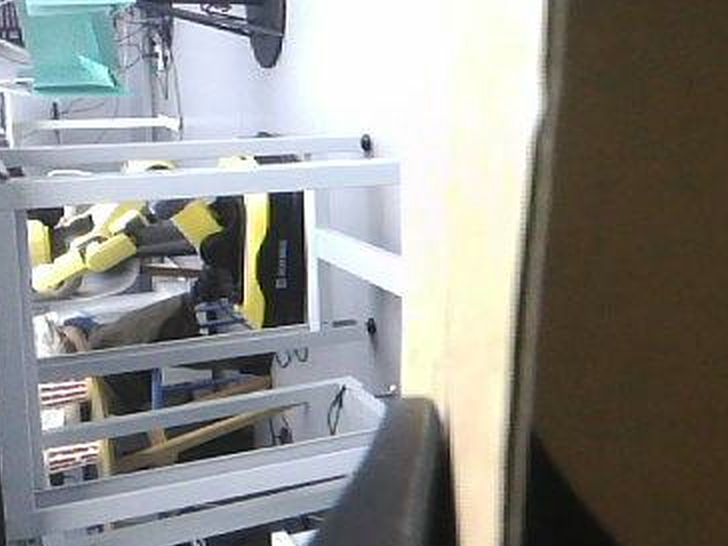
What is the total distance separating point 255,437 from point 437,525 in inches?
110.09

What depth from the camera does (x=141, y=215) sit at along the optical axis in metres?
3.196

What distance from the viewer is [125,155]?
7.498 ft

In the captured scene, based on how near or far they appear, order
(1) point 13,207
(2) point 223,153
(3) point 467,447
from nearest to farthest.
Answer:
(3) point 467,447 < (1) point 13,207 < (2) point 223,153

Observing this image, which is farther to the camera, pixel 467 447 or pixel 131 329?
pixel 131 329

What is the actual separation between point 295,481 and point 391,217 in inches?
29.81

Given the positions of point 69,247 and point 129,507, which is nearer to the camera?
point 129,507

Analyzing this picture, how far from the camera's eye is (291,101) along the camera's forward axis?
3124mm

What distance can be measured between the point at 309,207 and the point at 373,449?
2858 millimetres

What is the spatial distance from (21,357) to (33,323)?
7.5cm

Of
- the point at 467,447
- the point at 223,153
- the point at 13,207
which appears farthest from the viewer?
the point at 223,153

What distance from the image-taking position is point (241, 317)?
10.782 feet

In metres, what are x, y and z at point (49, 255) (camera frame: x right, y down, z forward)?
(-0.947, -0.059, 3.104)

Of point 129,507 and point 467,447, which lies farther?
point 129,507

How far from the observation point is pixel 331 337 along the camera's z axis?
9.349 feet

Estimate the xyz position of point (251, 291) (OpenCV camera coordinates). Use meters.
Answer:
(-0.349, 0.054, 3.127)

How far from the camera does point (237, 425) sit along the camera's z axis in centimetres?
274.1

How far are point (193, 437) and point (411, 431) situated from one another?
8.484 ft

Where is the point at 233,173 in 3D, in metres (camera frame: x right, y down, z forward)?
(-0.225, -0.174, 1.722)

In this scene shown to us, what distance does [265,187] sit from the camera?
1.771 meters

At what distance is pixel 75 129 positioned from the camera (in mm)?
4060

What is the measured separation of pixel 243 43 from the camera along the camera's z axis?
3.490 meters

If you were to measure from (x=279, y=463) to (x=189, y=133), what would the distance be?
2.436 m
